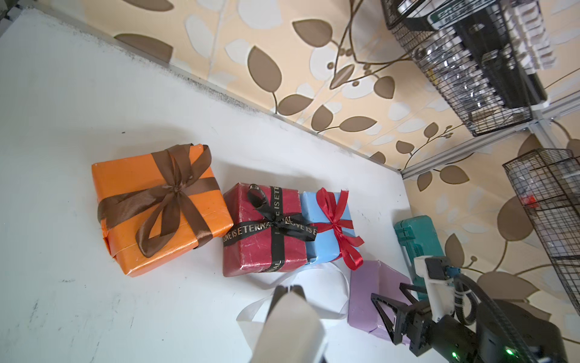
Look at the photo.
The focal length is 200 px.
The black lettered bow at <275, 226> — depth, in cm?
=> approx. 34.6 centimeters
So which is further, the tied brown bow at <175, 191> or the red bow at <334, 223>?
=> the red bow
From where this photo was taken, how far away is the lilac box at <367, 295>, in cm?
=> approx. 45.8 centimeters
